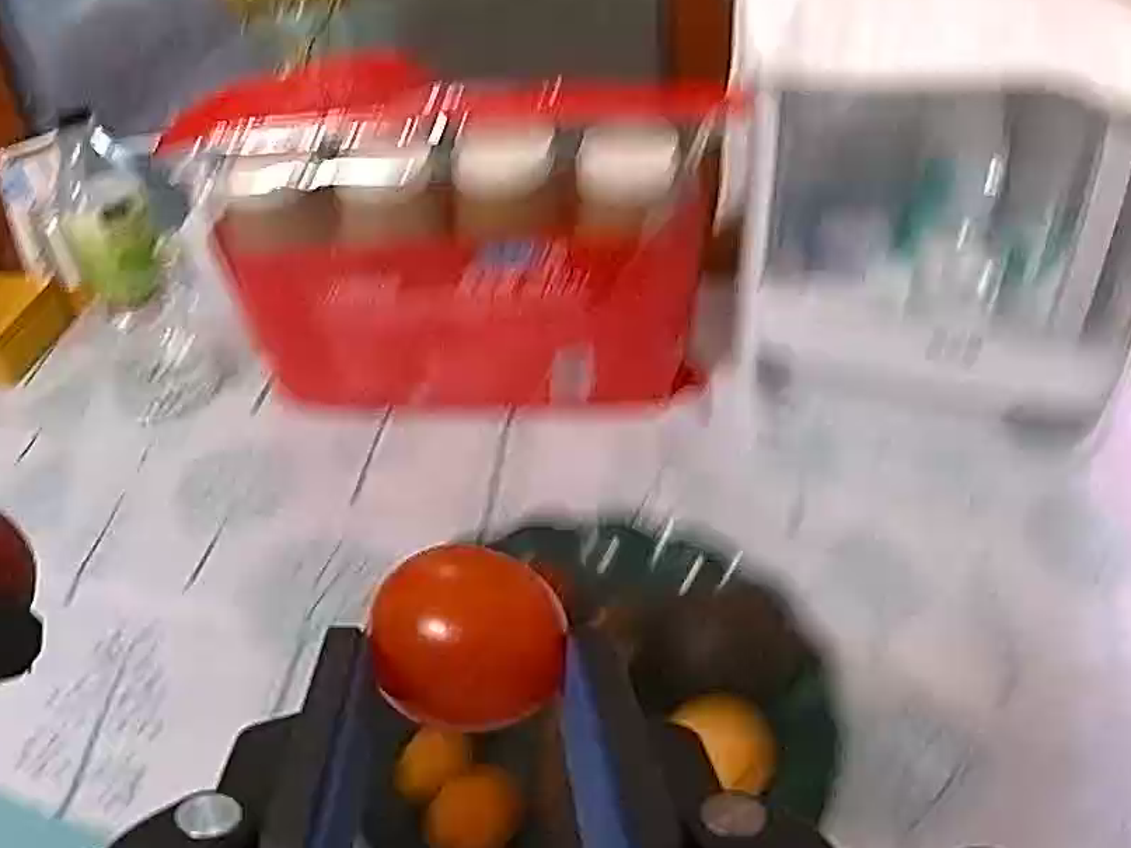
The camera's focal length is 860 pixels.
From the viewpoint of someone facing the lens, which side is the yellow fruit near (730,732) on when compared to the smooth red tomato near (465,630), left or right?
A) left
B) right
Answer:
A
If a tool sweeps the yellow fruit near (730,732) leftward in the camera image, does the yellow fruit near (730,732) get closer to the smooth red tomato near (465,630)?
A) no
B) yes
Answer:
B
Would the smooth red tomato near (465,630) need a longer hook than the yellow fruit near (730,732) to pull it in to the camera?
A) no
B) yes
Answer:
A
